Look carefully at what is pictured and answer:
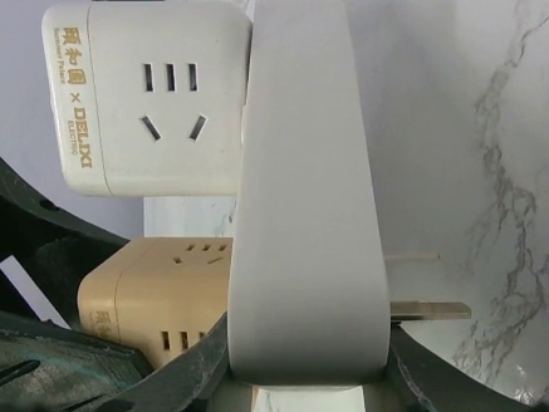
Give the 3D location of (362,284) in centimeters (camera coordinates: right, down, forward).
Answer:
(1.8, 1.6, 9.8)

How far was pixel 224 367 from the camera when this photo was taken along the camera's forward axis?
93 millimetres

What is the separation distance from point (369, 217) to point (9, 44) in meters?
0.732

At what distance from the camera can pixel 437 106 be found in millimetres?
153

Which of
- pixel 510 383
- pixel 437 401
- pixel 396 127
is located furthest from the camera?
pixel 396 127

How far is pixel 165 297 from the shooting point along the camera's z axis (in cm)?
16.2

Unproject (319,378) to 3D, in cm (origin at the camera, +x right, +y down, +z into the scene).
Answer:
(0.9, 3.6, 10.0)

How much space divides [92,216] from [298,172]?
27.36 inches

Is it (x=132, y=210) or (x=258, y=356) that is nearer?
(x=258, y=356)

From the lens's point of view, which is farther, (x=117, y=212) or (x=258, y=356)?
(x=117, y=212)

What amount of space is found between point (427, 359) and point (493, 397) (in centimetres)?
2.1

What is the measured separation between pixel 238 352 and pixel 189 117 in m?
0.080

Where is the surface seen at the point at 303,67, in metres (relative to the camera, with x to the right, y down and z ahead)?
(0.009, -0.040, 0.144)

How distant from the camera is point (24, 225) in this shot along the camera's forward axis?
9.00 inches

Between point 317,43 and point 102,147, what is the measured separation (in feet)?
0.238

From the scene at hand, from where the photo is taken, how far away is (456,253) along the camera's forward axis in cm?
14.4

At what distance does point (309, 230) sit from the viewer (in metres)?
0.107

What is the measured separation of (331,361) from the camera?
0.098 metres

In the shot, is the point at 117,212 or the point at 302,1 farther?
the point at 117,212

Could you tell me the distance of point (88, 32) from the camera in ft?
0.485

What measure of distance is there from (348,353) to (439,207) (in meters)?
0.073

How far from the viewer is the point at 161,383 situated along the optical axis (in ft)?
0.279

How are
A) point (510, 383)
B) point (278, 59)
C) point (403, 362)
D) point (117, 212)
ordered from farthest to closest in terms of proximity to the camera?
1. point (117, 212)
2. point (278, 59)
3. point (510, 383)
4. point (403, 362)
